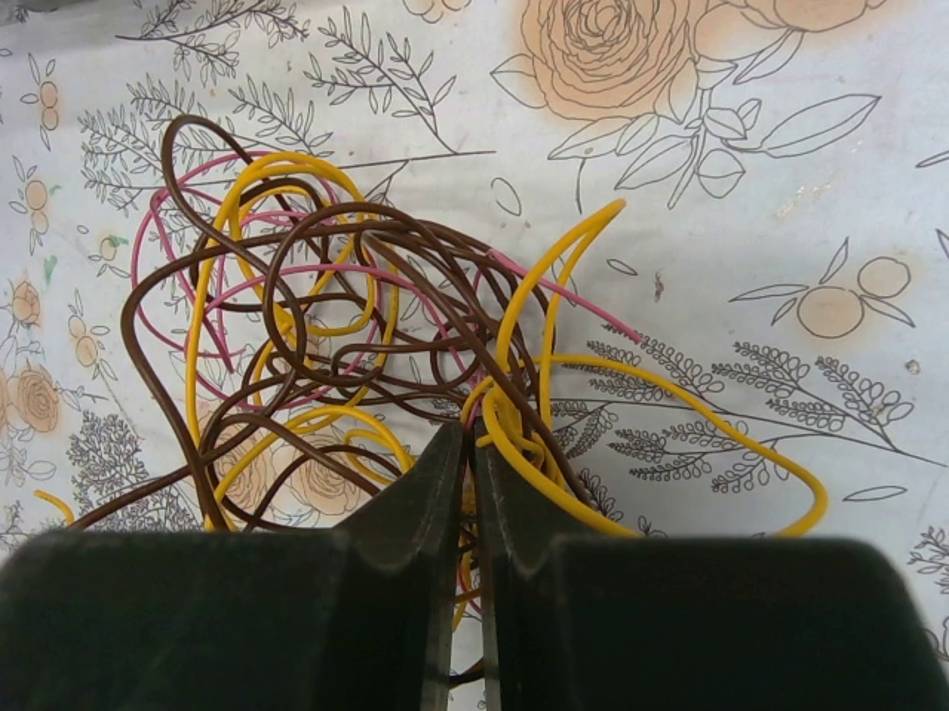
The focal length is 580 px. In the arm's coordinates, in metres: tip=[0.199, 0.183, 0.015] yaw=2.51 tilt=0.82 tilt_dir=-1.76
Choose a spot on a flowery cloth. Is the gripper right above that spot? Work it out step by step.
Flowery cloth: pixel (768, 134)
Going straight down, the gripper lands at: (477, 432)
Gap right in the image ≈ 0.065 m
Gap up in the image ≈ 0.069 m
Image right, in the arm's axes = (cos(yaw), sin(yaw)) = (cos(2.51), sin(2.51)) = (-0.807, 0.590)
Image up, in the arm's axes = (-sin(yaw), cos(yaw)) = (-0.590, -0.807)
Move = gap right × image right + gap up × image up = 0.065 × (-0.807, 0.590) + 0.069 × (-0.590, -0.807) = (-0.093, -0.017) m
New position = tip + move = (0.199, 0.183) + (-0.093, -0.017) = (0.106, 0.166) m
Length of the move = √((-0.093)² + (-0.017)²) = 0.095 m
Lined up (within 0.02 m)? 0.095 ≥ 0.02, so no
